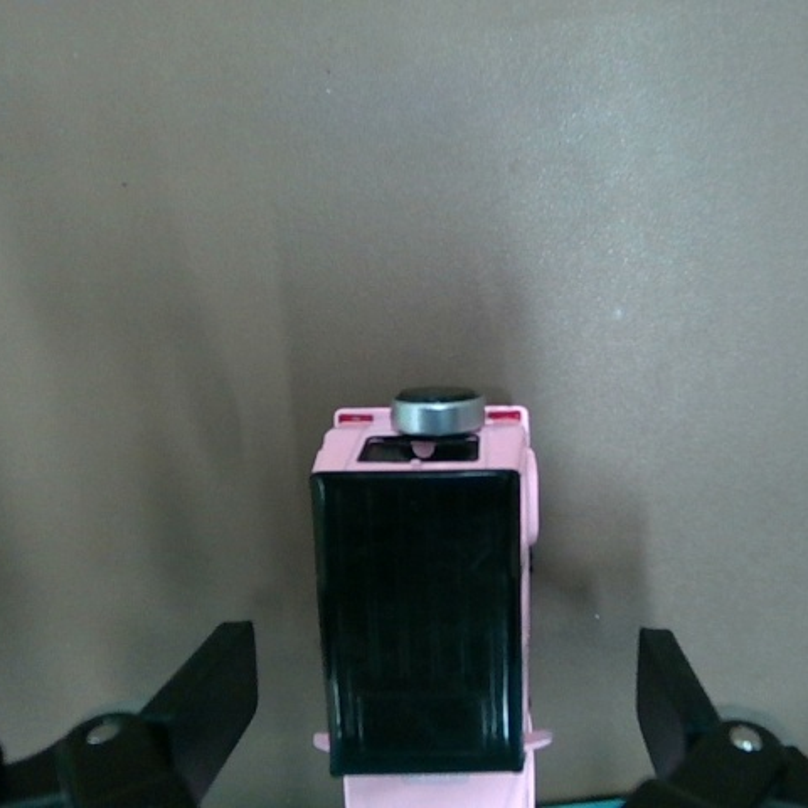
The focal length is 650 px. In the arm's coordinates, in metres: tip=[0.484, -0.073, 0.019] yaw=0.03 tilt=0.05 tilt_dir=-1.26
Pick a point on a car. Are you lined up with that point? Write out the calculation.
Car: at (423, 623)
Going straight down, the gripper lands at: (452, 643)
Offset right in the image: about -0.004 m
Offset up in the image: about 0.020 m
Image right, in the arm's axes = (cos(yaw), sin(yaw)) = (cos(0.03), sin(0.03)) = (1.000, 0.030)
Image up, in the arm's axes = (-sin(yaw), cos(yaw)) = (-0.030, 1.000)
Move = offset right * image right + offset up * image up = -0.004 * (1.000, 0.030) + 0.020 * (-0.030, 1.000) = (-0.005, 0.020) m
New position = tip + move = (0.484, -0.073) + (-0.005, 0.020) = (0.479, -0.053) m
Length of the move = sqrt((-0.005)^2 + 0.020^2) = 0.021 m
Lined up (within 0.02 m)? 0.021 >= 0.02, so no
